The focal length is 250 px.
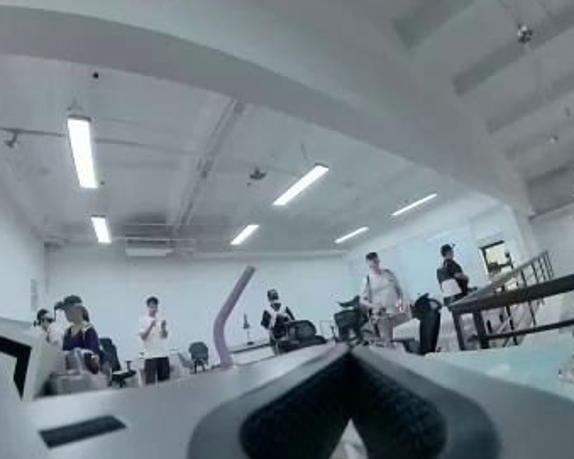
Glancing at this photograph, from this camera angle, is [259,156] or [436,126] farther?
[259,156]

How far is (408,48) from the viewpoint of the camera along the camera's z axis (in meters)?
2.125

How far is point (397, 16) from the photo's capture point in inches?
75.84

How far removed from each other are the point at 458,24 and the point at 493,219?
171.56 inches

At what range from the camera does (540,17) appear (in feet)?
5.009

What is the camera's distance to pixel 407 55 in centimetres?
212.8

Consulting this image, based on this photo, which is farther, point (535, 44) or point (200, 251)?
point (200, 251)

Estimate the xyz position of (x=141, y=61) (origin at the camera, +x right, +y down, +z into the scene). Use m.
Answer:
(-0.599, -0.629, 0.873)

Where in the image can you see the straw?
(234, 302)

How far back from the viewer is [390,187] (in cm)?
582.7

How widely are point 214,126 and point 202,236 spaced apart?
3.497m

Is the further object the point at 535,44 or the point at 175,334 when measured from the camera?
the point at 175,334

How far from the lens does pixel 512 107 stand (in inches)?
122.65

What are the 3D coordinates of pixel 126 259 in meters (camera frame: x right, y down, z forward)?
(-3.636, 0.676, 5.603)

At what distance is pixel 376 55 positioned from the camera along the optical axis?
5.390 ft

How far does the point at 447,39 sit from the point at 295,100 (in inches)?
102.10

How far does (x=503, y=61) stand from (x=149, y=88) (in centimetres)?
432.8

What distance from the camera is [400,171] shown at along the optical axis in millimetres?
5126
